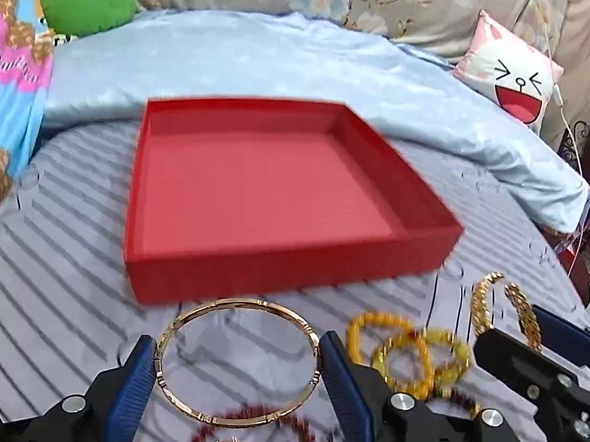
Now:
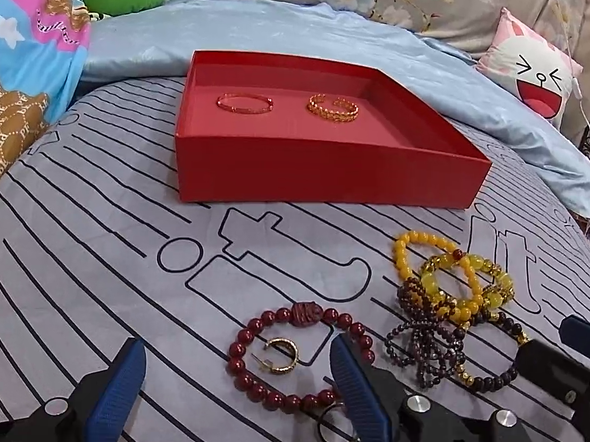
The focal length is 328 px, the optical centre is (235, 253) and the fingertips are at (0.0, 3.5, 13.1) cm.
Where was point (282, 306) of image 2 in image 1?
[232, 405]
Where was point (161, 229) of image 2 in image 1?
[119, 325]
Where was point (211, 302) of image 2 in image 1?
[167, 405]
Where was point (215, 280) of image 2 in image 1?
[171, 382]
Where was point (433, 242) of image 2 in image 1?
[389, 321]
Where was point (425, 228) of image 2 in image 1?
[384, 306]
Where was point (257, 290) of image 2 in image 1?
[209, 390]
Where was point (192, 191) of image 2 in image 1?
[145, 295]
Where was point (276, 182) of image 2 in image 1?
[232, 278]
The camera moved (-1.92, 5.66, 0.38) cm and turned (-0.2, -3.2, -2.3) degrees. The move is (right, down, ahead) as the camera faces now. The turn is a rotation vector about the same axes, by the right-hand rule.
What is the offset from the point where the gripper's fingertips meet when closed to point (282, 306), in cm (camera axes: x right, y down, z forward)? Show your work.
Match in image 1: (232, 405)
Lens distortion: too large to triangulate
Depth ≈ 16.2 cm
Right of the camera = (x − centre x) × depth ÷ focal length = (282 − 235) × 16.2 ÷ 328 = 2.3 cm
Down from the camera = (y − centre y) × depth ÷ focal length = (306 − 253) × 16.2 ÷ 328 = 2.6 cm
Offset = (right, down, depth) − fingertips = (2.3, 2.6, 16.2) − (0.0, 3.5, 13.1) = (2.3, -0.9, 3.1) cm
Between the fingers? no
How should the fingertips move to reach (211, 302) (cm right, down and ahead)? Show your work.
Match in image 1: (167, 405)
Lens distortion: too large to triangulate
Depth ≈ 16.2 cm
Right of the camera = (x − centre x) × depth ÷ focal length = (211 − 235) × 16.2 ÷ 328 = -1.2 cm
Down from the camera = (y − centre y) × depth ÷ focal length = (302 − 253) × 16.2 ÷ 328 = 2.4 cm
Offset = (right, down, depth) − fingertips = (-1.2, 2.4, 16.2) − (0.0, 3.5, 13.1) = (-1.2, -1.1, 3.1) cm
Between the fingers? no
